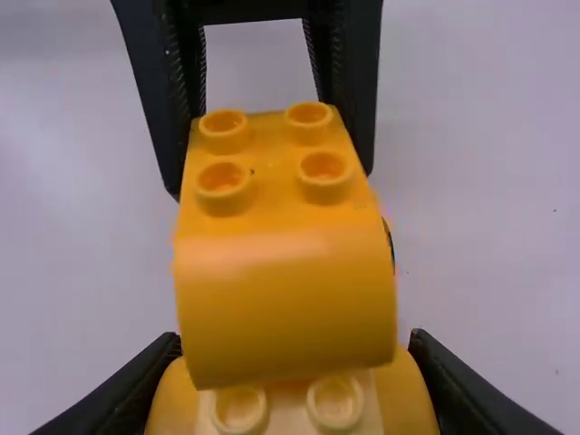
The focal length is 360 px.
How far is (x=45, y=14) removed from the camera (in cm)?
30.4

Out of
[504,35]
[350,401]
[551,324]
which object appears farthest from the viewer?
[504,35]

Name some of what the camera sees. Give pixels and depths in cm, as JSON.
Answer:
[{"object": "yellow block", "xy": [281, 299], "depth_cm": 5.2}]

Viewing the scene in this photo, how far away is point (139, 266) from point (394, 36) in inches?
9.00

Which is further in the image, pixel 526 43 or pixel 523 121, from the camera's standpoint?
pixel 526 43

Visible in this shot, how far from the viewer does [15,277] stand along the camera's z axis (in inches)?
5.12

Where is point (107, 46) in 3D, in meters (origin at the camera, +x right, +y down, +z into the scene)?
(-0.135, -0.128, 0.258)

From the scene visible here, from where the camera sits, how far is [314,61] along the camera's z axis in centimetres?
10.6

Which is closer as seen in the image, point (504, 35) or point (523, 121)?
point (523, 121)

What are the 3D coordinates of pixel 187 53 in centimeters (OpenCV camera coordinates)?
(-3.0, -4.8, 10.0)

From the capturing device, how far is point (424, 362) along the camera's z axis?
0.078m

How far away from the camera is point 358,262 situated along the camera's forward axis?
0.053 m

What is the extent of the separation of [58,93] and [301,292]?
237mm

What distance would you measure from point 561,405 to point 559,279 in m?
0.043

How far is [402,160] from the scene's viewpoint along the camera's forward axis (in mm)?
164

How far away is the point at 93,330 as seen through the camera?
0.116m

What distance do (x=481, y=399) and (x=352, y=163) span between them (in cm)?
4.7

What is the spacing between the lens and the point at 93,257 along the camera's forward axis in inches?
5.31
